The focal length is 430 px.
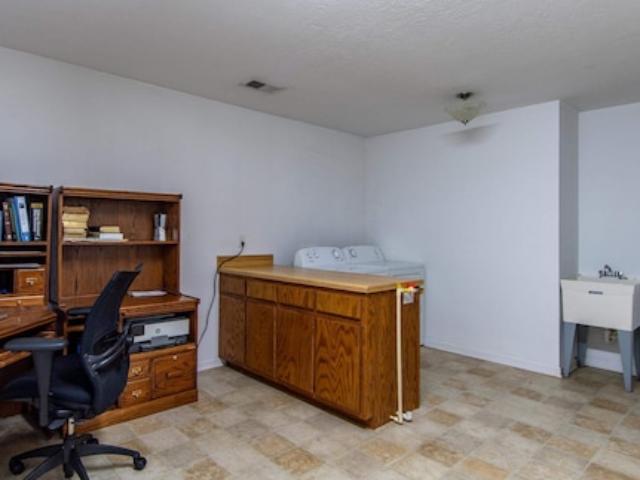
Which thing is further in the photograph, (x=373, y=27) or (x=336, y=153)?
(x=336, y=153)

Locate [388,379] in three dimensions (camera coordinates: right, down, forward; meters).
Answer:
(0.43, 0.92, 2.93)

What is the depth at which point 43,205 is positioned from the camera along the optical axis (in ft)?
8.59

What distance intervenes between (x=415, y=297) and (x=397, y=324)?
0.93 ft

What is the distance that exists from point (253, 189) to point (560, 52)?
2654 mm

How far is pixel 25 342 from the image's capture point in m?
1.76

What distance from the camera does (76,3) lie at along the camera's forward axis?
2072mm

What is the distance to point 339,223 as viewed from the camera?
202 inches

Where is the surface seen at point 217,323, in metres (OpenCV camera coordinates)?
(-0.97, 0.77, 3.91)

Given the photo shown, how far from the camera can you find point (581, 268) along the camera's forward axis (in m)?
4.49

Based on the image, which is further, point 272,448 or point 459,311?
point 459,311

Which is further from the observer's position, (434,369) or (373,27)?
(434,369)

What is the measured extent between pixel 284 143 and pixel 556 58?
8.02 ft

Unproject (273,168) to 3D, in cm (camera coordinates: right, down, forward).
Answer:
(-49, -74, 435)

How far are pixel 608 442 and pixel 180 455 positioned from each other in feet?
8.44

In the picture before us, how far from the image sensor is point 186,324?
3094 mm

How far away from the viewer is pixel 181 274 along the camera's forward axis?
11.9ft

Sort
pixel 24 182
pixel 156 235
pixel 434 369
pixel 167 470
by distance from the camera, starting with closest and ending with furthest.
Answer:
1. pixel 167 470
2. pixel 24 182
3. pixel 156 235
4. pixel 434 369

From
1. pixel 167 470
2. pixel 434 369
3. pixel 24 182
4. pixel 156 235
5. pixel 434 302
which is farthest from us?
pixel 434 302

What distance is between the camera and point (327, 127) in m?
4.87

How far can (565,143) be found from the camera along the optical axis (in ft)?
13.5

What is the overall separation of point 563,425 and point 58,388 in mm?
3079

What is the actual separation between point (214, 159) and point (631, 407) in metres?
3.79
